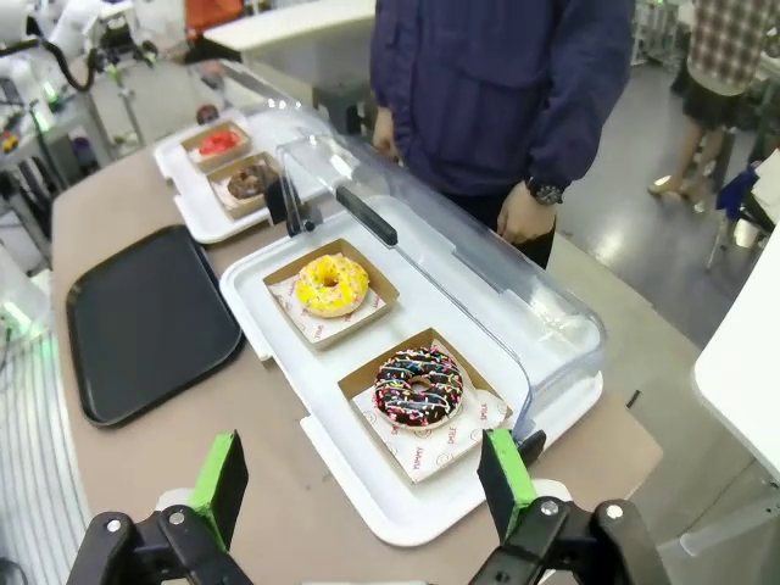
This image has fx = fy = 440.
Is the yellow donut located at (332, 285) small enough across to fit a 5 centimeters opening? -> No.
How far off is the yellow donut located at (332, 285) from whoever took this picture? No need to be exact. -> 59 centimeters.
